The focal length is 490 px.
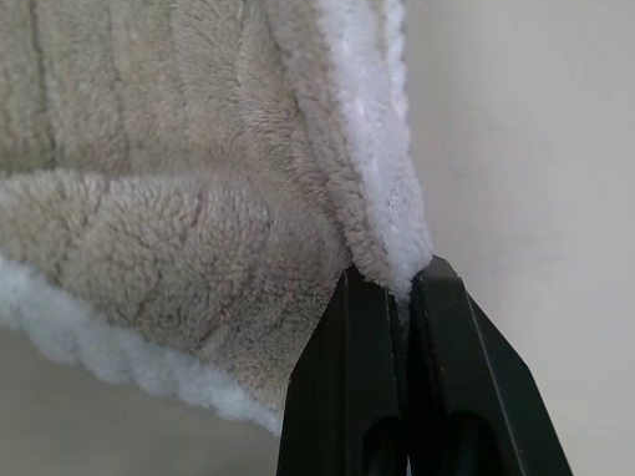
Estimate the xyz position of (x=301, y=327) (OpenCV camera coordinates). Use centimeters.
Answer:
(-0.3, 1.6, 9.0)

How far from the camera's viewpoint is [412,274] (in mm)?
76

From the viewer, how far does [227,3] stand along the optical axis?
8.9 cm

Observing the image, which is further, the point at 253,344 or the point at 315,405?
the point at 253,344

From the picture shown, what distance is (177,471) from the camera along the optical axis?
9.0cm

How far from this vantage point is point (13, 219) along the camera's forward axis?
72 millimetres

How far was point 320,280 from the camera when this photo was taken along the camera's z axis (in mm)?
89

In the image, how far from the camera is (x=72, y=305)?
0.074m

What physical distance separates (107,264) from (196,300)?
0.015 metres

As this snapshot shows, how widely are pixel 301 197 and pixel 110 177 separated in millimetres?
32

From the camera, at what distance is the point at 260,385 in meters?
0.089

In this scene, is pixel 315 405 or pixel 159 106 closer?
pixel 315 405

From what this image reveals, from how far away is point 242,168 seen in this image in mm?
88

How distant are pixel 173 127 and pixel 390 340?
5.2 centimetres

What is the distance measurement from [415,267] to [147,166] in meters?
0.047

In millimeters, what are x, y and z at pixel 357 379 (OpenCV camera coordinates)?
(5, 18, 63)

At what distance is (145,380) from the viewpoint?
0.082m

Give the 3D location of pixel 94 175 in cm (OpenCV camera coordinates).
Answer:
(-3.5, -1.0, 7.9)

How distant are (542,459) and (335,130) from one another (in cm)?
5.7

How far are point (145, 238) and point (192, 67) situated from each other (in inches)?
1.27
